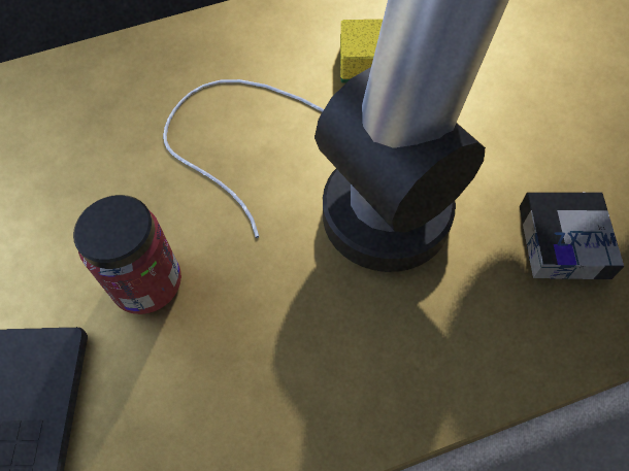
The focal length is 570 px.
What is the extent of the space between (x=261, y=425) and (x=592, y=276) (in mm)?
330

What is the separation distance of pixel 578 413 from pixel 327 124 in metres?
1.14

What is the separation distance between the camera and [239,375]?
1.678 feet

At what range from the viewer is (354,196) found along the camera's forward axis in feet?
1.75

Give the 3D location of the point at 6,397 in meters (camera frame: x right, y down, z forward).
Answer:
(-0.268, 0.141, 0.492)

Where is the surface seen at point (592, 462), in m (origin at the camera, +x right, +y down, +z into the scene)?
(0.594, 0.485, 1.284)

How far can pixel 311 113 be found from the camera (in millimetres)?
661

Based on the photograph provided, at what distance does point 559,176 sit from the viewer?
0.61m

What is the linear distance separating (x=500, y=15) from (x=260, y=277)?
315mm

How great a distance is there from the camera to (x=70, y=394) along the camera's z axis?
0.49m

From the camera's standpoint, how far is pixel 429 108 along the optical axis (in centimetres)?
40.7

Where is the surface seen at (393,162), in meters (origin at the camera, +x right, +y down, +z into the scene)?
(0.060, -0.056, 0.441)

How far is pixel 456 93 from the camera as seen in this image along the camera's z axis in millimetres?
401

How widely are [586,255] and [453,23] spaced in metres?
0.28

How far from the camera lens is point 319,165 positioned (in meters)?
0.62

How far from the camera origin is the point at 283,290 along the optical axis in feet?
1.81
